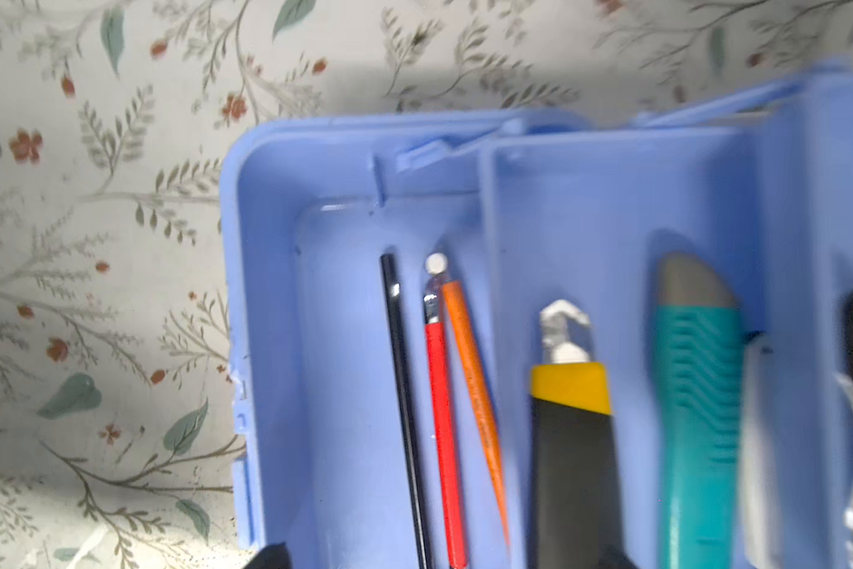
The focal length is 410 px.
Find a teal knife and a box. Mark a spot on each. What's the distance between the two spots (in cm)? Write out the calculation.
Teal knife: pixel (697, 436), depth ≈ 15.5 cm
Box: pixel (258, 234), depth ≈ 17.2 cm
Gap in the image plane ≈ 19.0 cm
Depth gap = 17.2 - 15.5 = 1.7 cm
Distance = √(gap in the image plane² + depth gap²) = √(19.0² + 1.7²) = 19.1 cm
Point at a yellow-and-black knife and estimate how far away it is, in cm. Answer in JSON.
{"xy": [571, 461], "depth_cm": 14.9}
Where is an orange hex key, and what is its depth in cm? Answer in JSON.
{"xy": [477, 398], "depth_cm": 22.7}
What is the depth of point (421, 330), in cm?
23.1
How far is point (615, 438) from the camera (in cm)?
15.5
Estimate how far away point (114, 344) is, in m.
0.220
